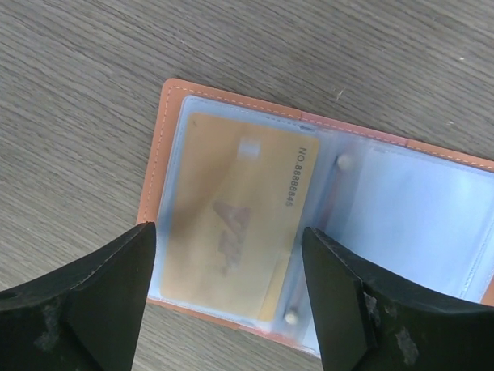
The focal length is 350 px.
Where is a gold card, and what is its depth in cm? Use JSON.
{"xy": [248, 161], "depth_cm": 14.8}
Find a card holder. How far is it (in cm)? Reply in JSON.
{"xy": [431, 214], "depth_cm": 13.8}
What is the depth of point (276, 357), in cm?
17.1
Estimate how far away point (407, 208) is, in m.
0.140
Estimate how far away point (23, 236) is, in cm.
18.2
